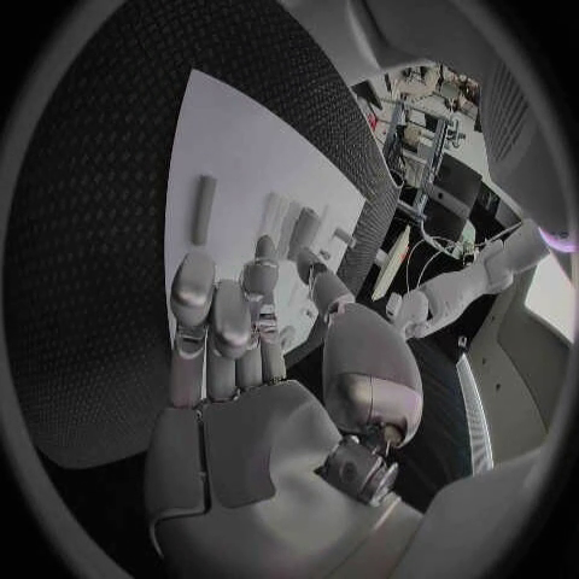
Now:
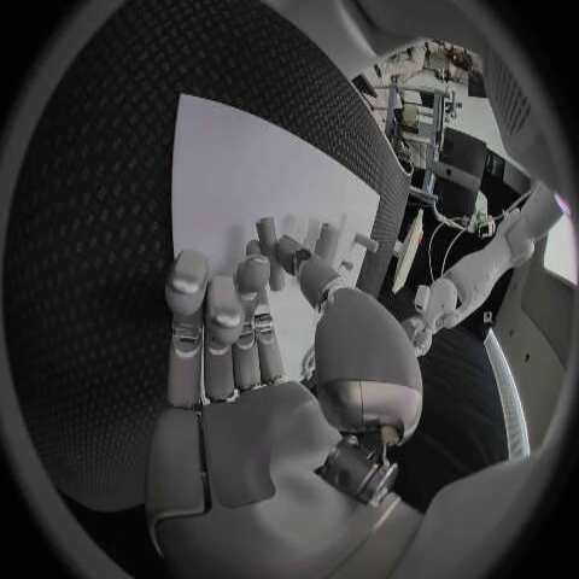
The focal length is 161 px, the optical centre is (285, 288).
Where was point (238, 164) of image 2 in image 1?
[233, 139]
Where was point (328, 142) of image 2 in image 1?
[320, 138]
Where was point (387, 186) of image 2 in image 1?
[375, 192]
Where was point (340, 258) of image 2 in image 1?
[319, 246]
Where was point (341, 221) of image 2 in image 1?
[324, 212]
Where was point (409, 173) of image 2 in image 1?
[399, 186]
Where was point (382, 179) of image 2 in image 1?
[370, 184]
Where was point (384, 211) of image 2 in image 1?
[368, 215]
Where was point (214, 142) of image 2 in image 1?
[215, 116]
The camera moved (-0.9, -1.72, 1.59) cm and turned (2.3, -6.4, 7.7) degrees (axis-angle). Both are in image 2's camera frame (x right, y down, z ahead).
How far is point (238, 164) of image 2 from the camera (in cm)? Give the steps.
Match in image 1: (233, 139)
Lens distortion: too large to triangulate
Estimated depth ≈ 11.0 cm
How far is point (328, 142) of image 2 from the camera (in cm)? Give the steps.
Match in image 1: (320, 138)
Lens distortion: too large to triangulate
Estimated depth ≈ 16.2 cm
